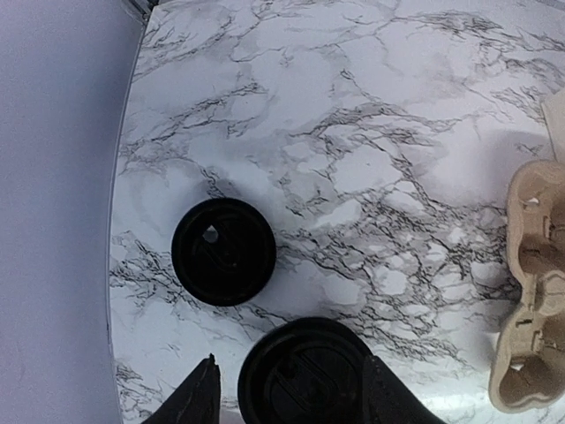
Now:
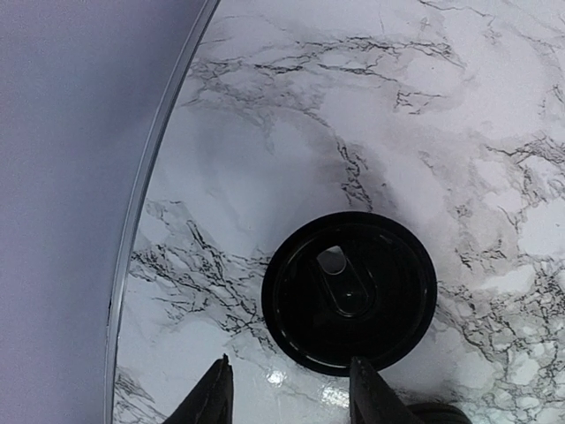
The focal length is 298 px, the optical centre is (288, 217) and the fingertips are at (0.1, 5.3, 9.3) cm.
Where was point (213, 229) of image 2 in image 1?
[149, 240]
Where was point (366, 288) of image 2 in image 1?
[235, 246]
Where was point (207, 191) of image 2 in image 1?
[141, 219]
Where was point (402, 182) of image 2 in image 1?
[240, 178]
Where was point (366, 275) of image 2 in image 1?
[232, 238]
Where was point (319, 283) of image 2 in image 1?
[208, 251]
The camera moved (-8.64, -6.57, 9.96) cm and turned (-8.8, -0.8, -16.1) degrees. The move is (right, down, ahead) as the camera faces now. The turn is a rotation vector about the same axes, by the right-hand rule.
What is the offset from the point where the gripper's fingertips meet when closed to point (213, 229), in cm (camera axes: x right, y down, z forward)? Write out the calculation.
Match in image 1: (149, 240)
Lens distortion: significant, but it mostly cancels in the depth
Without the rotation = (149, 240) rotated by (8.8, 0.8, 16.1) degrees = (158, 156)
Parallax in y = 156 − 229 = -73 px
Pixels from centre = 156 − 217 = -61 px
Depth = (focal length × move down − pixels from centre × move ahead) / parallax = (298 × (-6.57) − (-61) × 9.96) / (-73) = (-1957.86 − (-607.56)) / (-73) = -1350.3 / (-73) = 18.5 cm
Right of the camera ≈ -4.8 cm
Down from the camera ≈ 0.7 cm
From the fingertips = (right, down, depth) − fingertips = (-4.8, 0.7, 18.5) − (0.1, 5.3, 9.3) = (-4.9, -4.6, 9.2) cm
Would the fingertips close on that exact spot? no
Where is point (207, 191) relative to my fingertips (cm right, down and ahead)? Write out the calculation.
Match in image 1: (141, 219)
Lens distortion: significant, but it mostly cancels in the depth
Without the rotation = (141, 219) rotated by (8.8, 0.8, 16.1) degrees = (155, 132)
Parallax in y = 132 − 191 = -59 px
Pixels from centre = 132 − 217 = -85 px
Depth = (focal length × move down − pixels from centre × move ahead) / parallax = (298 × (-6.57) − (-85) × 9.96) / (-59) = (-1957.86 − (-846.6)) / (-59) = -1111.26 / (-59) = 18.8 cm
Right of the camera ≈ -5.3 cm
Down from the camera ≈ -1.7 cm
From the fingertips = (right, down, depth) − fingertips = (-5.3, -1.7, 18.8) − (0.1, 5.3, 9.3) = (-5.4, -7.0, 9.5) cm
Would the fingertips close on that exact spot? no
